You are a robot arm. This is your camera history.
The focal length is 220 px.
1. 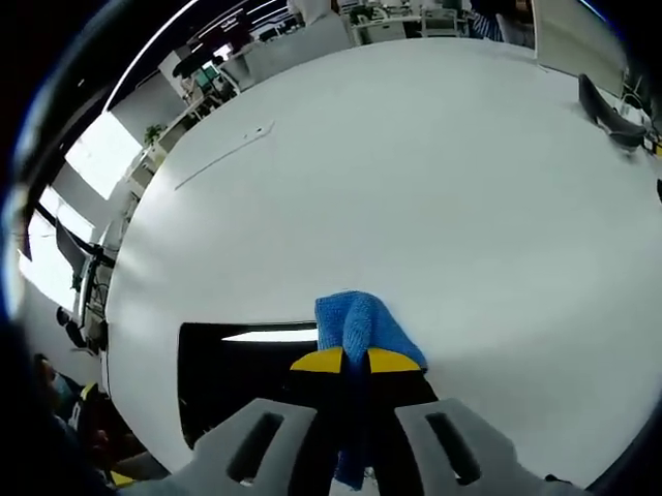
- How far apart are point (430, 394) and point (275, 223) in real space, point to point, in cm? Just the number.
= 18.8
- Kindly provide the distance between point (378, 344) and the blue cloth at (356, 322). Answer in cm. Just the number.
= 1.7
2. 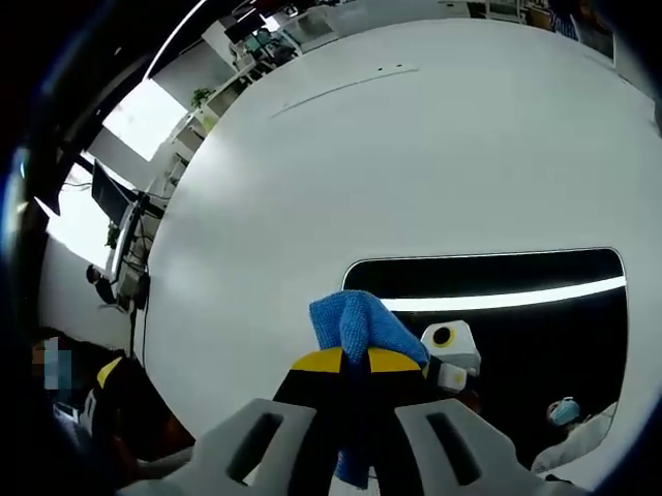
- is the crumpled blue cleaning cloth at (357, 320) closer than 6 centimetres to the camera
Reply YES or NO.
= NO
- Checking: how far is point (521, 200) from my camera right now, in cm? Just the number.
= 12.1
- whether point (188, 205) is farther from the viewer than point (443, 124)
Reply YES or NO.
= YES
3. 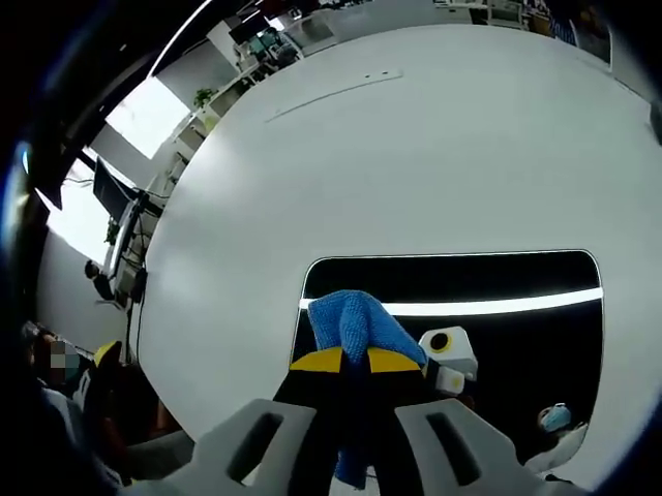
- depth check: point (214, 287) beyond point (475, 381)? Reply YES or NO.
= YES
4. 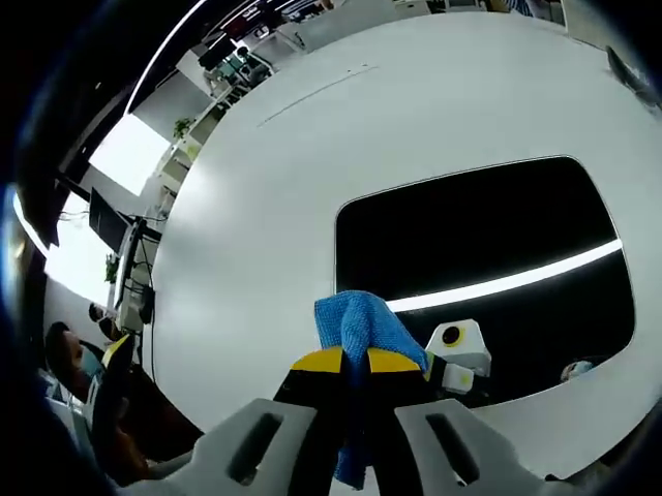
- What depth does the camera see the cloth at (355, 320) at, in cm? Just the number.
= 11.0
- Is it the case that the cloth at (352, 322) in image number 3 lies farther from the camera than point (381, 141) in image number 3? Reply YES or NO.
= NO
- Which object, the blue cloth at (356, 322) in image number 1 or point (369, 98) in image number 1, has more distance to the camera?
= point (369, 98) in image number 1
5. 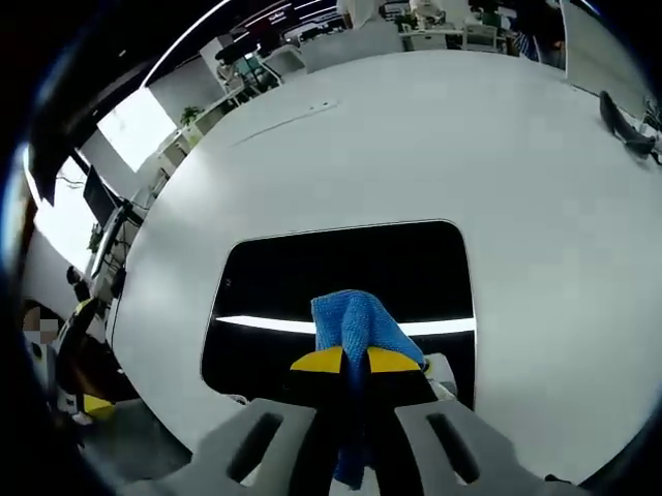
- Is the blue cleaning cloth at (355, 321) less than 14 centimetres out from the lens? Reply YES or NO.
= YES
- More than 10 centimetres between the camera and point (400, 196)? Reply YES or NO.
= YES
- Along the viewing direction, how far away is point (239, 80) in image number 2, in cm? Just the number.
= 231.0
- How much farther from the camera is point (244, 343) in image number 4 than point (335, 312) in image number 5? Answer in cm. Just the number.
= 7.4
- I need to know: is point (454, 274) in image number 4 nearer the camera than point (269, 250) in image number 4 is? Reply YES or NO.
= YES
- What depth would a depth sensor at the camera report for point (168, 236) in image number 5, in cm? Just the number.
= 34.0
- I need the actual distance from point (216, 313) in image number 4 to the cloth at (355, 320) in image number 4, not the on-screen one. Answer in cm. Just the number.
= 20.7
